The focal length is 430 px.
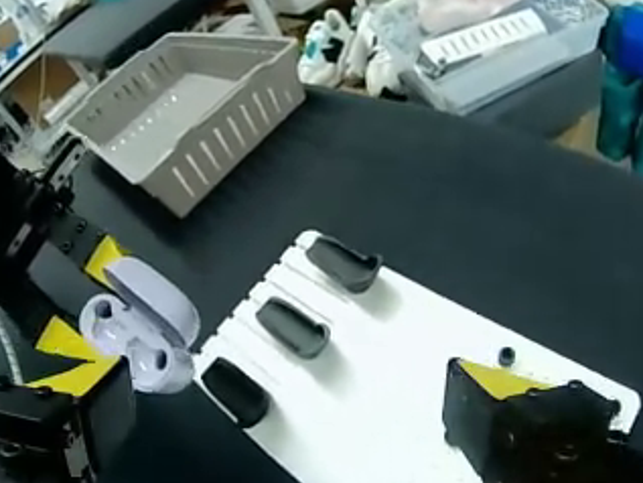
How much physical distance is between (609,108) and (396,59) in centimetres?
84.3

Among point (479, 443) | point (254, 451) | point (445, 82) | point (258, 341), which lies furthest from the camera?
point (445, 82)

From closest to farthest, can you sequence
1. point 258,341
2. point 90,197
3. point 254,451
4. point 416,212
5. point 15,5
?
point 254,451
point 258,341
point 416,212
point 90,197
point 15,5

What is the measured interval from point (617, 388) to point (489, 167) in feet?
0.712

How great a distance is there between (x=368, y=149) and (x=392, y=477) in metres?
0.302

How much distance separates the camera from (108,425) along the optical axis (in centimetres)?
8.2

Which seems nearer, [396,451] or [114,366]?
[114,366]

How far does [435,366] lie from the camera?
266 mm

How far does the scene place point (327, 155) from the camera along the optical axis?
433mm

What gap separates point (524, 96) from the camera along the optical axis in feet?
1.888

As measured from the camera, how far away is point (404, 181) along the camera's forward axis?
1.239 ft

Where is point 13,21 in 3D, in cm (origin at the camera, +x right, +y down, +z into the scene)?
(-238.1, -167.7, 235.2)

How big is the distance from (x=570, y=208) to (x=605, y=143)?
1.137 m

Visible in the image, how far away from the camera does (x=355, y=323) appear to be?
0.303 metres

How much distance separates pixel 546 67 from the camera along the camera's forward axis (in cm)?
56.2

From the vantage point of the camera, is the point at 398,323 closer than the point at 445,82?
Yes

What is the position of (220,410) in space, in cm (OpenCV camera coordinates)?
(-7.6, 13.2, 30.5)

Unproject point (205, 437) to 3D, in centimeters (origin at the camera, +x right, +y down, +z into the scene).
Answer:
(-8.5, 15.1, 29.4)

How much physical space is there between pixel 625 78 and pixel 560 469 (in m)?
1.302

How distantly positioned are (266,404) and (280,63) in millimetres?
361

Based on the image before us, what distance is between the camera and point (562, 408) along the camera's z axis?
2.68 inches

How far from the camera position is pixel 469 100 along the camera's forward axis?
0.572 m

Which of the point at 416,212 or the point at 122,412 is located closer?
the point at 122,412
